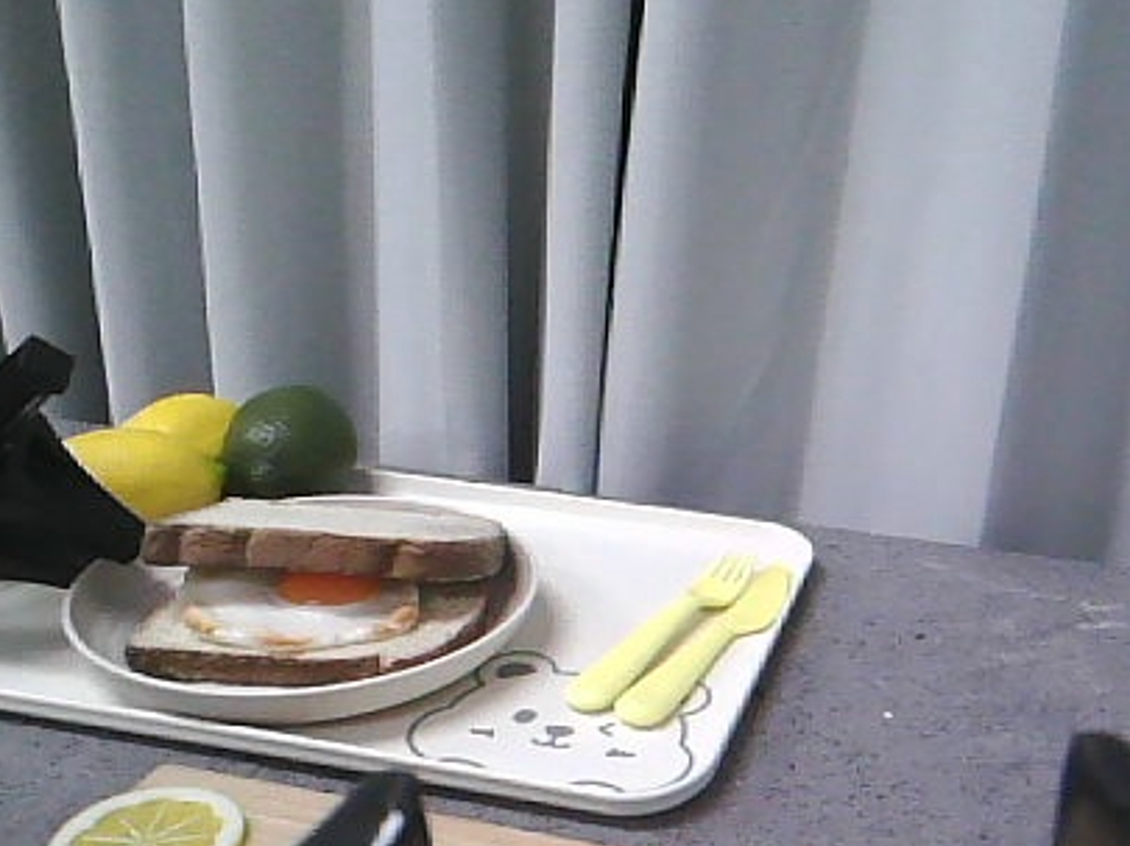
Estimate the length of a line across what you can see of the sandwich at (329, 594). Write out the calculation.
Physical size ≈ 13.8 cm
Opposite edges: (178, 591), (504, 598)
Size in pixels = √((504 − 178)² + (598 − 591)²) = 326 px
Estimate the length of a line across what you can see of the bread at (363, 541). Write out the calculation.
Physical size ≈ 14.6 cm
Opposite edges: (147, 532), (506, 547)
Size in pixels = √((506 − 147)² + (547 − 532)²) = 359 px
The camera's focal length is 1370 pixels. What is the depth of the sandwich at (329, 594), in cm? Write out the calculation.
Distance = focal length × physical size / size in pixels = 1370 × 13.8 / 326 = 58.0 cm
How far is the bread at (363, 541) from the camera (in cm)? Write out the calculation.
Distance = focal length × physical size / size in pixels = 1370 × 14.6 / 359 = 55.7 cm
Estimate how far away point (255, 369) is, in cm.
84.1
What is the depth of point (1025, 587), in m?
0.71
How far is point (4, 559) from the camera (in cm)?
57.1
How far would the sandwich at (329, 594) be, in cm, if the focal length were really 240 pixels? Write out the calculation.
Distance = focal length × physical size / size in pixels = 240 × 13.8 / 326 = 10.2 cm
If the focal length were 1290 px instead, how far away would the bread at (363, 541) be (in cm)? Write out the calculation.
Distance = focal length × physical size / size in pixels = 1290 × 14.6 / 359 = 52.5 cm
